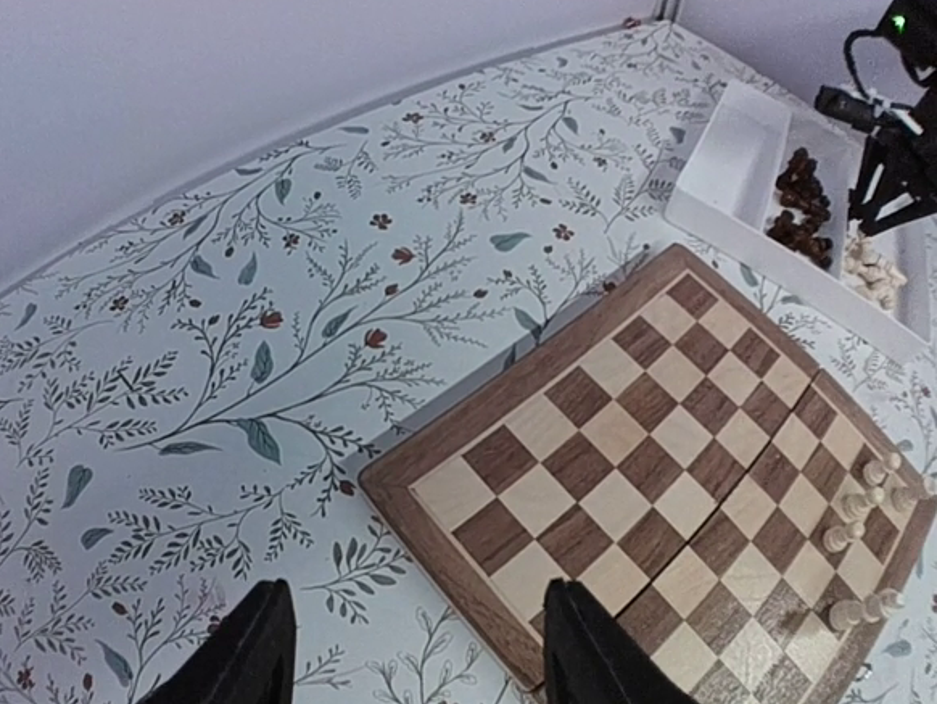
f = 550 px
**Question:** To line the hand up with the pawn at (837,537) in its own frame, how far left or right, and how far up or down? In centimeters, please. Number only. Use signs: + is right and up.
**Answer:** (24.4, -12.5)

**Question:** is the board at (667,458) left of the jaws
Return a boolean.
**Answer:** false

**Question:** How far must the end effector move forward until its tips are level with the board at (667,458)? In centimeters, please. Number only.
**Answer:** 16.1

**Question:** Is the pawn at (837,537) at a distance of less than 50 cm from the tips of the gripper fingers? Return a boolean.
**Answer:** true

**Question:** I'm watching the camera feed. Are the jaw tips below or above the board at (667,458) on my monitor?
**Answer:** below

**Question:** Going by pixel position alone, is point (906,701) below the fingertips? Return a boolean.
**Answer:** true

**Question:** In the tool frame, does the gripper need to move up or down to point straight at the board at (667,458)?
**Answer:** down

